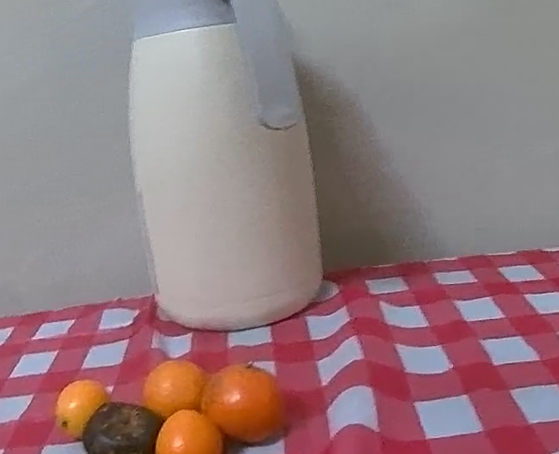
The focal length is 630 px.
how far away is point (333, 7) from the camera in this shot
I need it in m. Roughly is fine.
0.52 m, roughly.
Calculate the distance from point (333, 7) to point (293, 204). I need it in m. Roughly is fine.
Best guess: 0.19 m.
Length of the straight line joining point (19, 349) and point (549, 210) (m)? Roughly is fine.
About 0.48 m, straight-line.
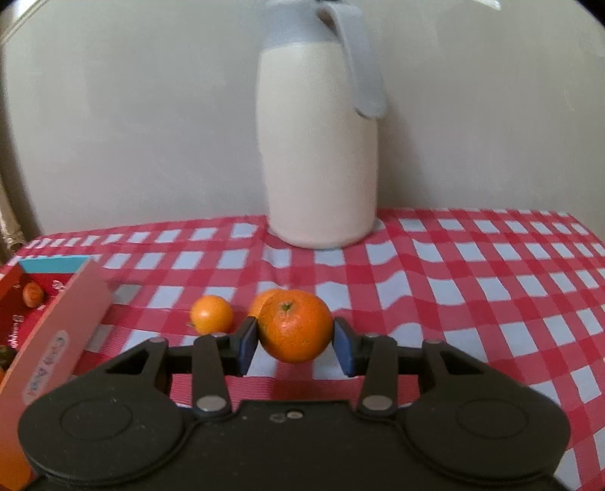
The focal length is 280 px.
how far away is point (489, 241) from the camera in this shot
I need it in m. Roughly is fine.
0.28 m, roughly.
Calculate the distance from point (207, 195) to point (169, 71). I need it in m. Roughly is fine.
Best guess: 0.21 m.
Length of the straight line joining point (235, 119) and point (489, 241) (m)? Roughly is fine.
About 0.37 m, straight-line.
